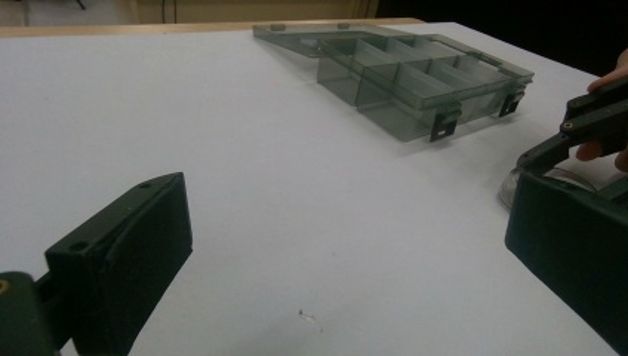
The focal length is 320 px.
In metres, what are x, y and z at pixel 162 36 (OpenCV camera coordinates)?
(-0.173, -0.162, 0.365)

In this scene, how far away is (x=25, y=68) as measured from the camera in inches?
10.32

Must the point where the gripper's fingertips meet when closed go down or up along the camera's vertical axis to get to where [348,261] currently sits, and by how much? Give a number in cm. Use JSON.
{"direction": "down", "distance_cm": 4.2}

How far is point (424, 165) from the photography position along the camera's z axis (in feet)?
0.815

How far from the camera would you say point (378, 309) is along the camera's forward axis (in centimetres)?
15.0

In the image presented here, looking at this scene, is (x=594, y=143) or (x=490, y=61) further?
(x=490, y=61)

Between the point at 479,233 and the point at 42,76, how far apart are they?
0.349m

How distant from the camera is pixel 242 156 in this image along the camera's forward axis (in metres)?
0.222

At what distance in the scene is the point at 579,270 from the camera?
0.079m

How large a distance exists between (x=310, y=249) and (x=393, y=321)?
0.053 metres

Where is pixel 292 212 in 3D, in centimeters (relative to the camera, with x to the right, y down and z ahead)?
(-1.3, 2.0, 18.9)

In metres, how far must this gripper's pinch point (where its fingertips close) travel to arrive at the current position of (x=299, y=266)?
0.068

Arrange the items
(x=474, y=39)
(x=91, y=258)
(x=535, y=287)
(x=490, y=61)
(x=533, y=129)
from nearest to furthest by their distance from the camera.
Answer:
(x=91, y=258) < (x=535, y=287) < (x=533, y=129) < (x=490, y=61) < (x=474, y=39)

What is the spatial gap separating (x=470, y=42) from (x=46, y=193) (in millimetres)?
636

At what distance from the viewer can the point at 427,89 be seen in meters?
0.282

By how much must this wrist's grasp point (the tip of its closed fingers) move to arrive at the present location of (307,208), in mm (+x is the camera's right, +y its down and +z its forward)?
(-14, 16, 82)

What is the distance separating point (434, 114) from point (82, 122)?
261 millimetres

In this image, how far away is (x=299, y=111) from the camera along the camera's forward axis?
282 mm

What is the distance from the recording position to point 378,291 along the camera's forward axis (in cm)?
15.8

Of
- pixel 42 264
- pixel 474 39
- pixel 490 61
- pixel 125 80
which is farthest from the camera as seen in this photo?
pixel 474 39

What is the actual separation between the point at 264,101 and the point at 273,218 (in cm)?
13.9

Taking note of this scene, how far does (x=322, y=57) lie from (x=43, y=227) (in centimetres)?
25.5

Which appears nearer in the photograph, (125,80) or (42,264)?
(42,264)

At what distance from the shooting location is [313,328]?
0.138 meters

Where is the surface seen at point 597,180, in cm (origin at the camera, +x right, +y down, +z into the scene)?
(24.6, 0.2, 27.6)

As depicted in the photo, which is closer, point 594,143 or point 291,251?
point 291,251

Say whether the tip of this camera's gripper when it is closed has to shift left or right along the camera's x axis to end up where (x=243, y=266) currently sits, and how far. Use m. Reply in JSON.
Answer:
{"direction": "left", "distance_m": 0.044}
